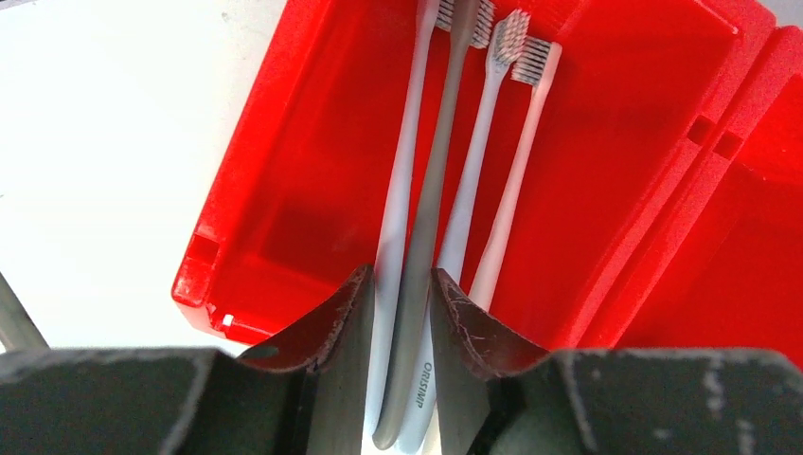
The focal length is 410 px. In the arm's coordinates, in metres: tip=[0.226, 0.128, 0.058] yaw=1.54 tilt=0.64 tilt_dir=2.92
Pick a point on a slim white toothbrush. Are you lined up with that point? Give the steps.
Slim white toothbrush: at (536, 65)
Spot straight below the gripper: (399, 279)
Offset right in the picture ≈ 0.062 m
Offset up in the picture ≈ 0.079 m
Picture right, in the arm's axes = (cos(yaw), sin(yaw)) = (cos(1.54), sin(1.54)) = (0.031, 1.000)
Picture up, in the arm's axes = (-sin(yaw), cos(yaw)) = (-1.000, 0.031)
Move = offset right · picture right + offset up · picture up = 0.062 · (0.031, 1.000) + 0.079 · (-1.000, 0.031) = (-0.077, 0.064) m
New position = tip + move = (0.226, 0.128) + (-0.077, 0.064) = (0.149, 0.192) m
Length of the move = √((-0.077)² + 0.064²) = 0.100 m
Lined up (within 0.02 m)? 0.100 ≥ 0.02, so no
